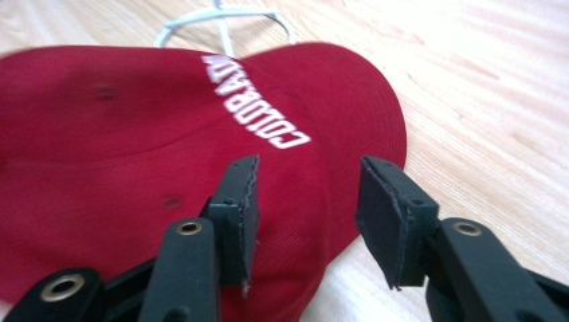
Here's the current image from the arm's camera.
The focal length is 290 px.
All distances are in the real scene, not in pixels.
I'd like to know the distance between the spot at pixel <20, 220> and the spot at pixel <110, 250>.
4.6 centimeters
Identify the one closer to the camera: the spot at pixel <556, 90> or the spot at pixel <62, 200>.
The spot at pixel <62, 200>
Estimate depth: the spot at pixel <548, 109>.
22.4 centimeters
